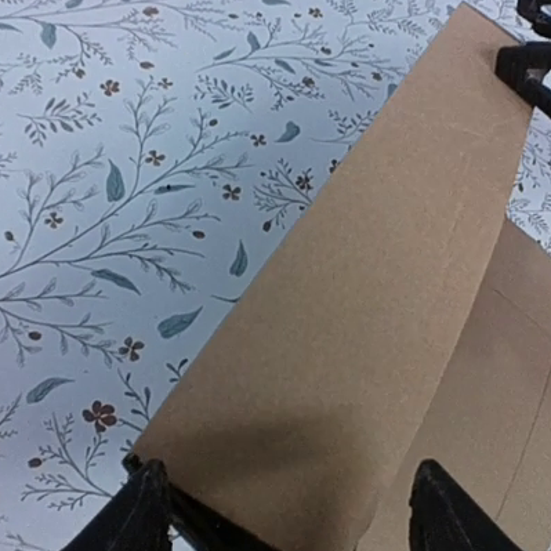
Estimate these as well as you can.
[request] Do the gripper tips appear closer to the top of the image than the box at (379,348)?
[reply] No.
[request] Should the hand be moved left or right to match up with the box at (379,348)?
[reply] Right.
